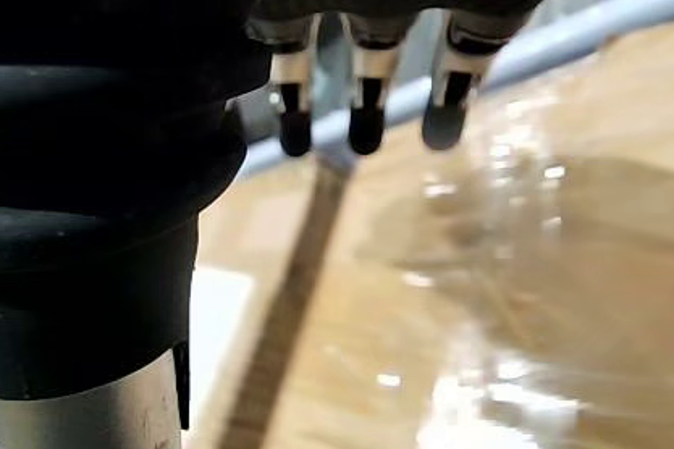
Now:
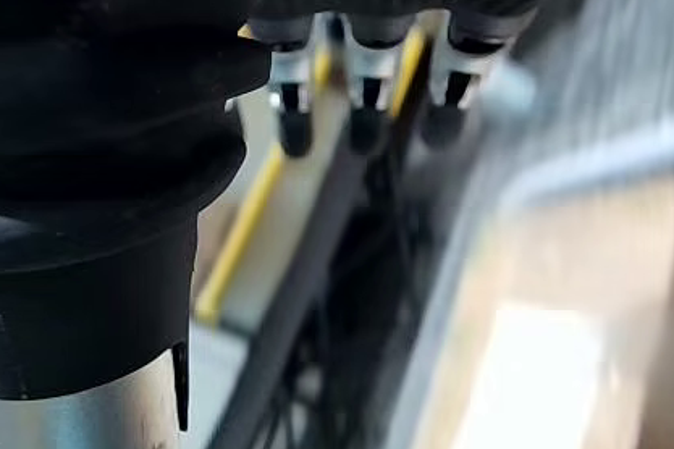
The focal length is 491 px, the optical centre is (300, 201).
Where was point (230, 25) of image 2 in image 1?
on the gripper
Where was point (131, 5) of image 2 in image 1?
on the gripper
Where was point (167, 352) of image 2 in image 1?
on the gripper
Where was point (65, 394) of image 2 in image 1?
on the gripper
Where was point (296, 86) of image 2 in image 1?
on the gripper
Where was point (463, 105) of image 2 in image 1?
on the gripper
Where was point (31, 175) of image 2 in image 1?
on the gripper
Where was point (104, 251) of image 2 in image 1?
on the gripper
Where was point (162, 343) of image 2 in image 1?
on the gripper
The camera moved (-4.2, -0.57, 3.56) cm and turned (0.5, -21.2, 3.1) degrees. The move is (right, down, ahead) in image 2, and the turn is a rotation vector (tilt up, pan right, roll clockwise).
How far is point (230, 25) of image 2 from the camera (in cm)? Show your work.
Match in image 1: it moves with the camera, so can't triangulate
Depth ~ 6.5 cm
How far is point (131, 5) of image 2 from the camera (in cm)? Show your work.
Match in image 1: it moves with the camera, so can't triangulate
Depth ~ 5.2 cm
